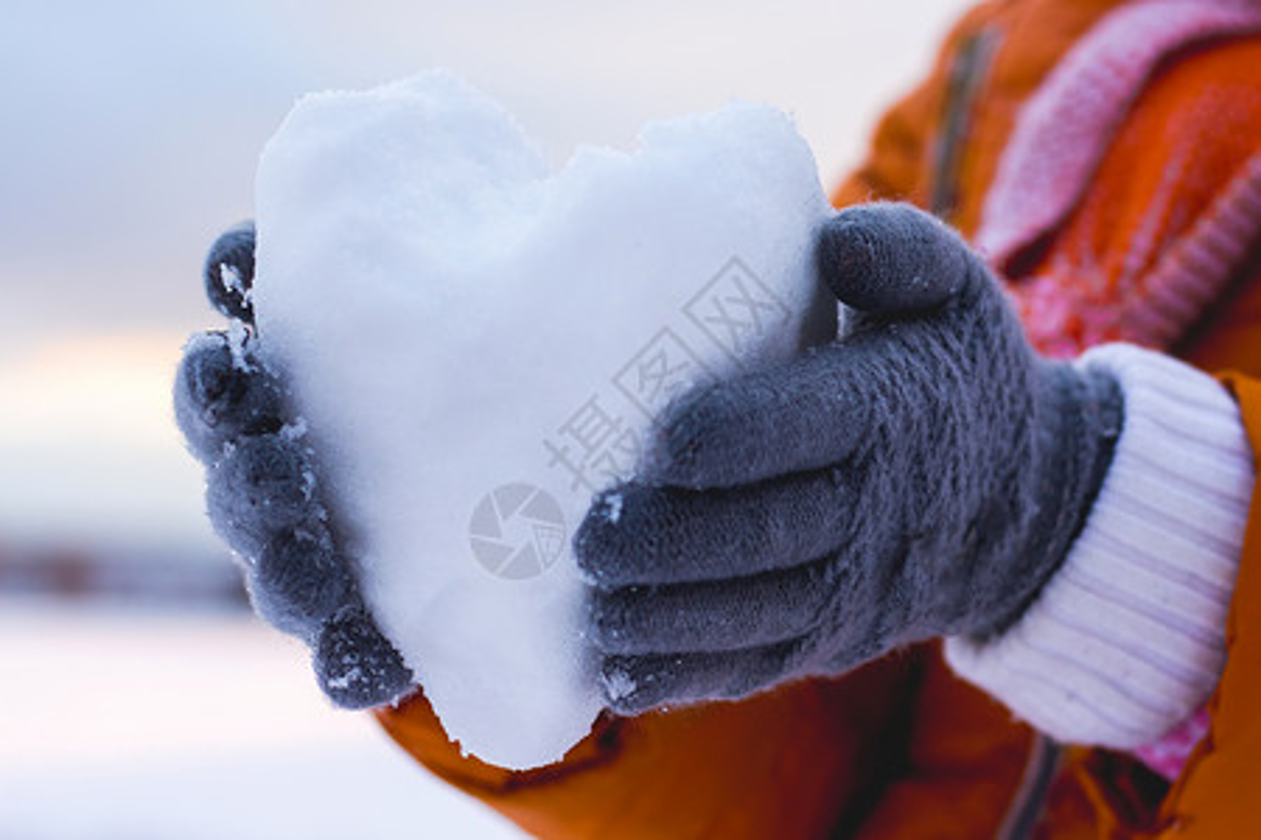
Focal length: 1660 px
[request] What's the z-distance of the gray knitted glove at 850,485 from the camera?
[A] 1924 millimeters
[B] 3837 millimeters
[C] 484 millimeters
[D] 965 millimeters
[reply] C
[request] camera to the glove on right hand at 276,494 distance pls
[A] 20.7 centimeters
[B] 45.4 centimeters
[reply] B
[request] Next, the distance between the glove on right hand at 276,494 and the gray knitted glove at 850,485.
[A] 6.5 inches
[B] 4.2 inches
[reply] A
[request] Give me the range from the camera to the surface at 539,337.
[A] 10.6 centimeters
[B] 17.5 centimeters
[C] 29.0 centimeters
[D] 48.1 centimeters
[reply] D
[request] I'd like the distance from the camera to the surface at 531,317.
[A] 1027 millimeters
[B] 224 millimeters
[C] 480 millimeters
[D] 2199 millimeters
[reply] C
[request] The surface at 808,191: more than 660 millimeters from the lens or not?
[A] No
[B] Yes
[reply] A
